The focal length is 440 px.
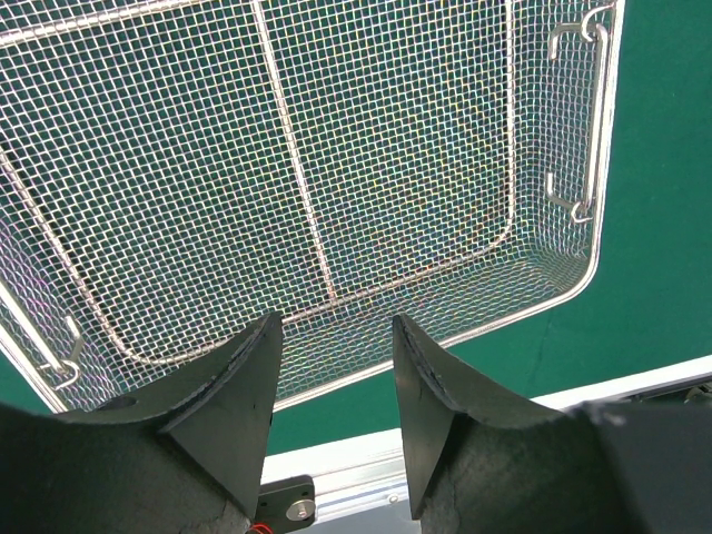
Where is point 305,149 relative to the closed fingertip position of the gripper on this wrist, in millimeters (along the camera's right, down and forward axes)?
(-25, -94, 126)

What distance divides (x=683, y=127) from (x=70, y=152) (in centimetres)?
45.3

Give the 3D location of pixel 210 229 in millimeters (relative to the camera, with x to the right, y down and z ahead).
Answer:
(-92, -27, 280)

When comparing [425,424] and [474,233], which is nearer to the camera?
[425,424]

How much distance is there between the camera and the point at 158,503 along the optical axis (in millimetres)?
61

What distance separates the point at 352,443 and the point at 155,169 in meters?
0.30

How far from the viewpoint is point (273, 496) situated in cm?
41.1

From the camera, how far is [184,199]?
0.27 metres

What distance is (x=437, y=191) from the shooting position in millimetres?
317

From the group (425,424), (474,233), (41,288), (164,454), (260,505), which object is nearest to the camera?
(164,454)

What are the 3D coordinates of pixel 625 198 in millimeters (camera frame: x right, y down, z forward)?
(238, -64, 379)

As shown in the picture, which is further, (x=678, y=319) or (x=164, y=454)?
(x=678, y=319)

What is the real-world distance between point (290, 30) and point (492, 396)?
236 millimetres

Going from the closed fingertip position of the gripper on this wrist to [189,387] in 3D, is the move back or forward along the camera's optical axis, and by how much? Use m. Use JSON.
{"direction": "back", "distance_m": 0.066}

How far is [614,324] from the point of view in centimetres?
45.5

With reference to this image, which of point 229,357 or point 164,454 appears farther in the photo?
point 229,357

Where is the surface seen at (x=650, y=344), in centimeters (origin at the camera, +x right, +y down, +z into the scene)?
(33.8, 8.2, 49.3)

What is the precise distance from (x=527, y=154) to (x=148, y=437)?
33.1 cm

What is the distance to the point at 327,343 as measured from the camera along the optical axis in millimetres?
320

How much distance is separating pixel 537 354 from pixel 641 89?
24.9 centimetres

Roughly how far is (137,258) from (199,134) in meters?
0.09

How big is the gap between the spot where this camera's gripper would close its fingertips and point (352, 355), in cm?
16.1

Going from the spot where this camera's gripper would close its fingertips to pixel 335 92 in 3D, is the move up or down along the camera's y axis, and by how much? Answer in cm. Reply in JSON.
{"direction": "up", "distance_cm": 12.6}

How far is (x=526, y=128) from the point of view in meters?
0.31

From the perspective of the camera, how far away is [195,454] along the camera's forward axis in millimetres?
68

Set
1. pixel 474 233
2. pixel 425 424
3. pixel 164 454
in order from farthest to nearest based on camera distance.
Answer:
pixel 474 233 → pixel 425 424 → pixel 164 454

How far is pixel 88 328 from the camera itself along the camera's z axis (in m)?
0.28
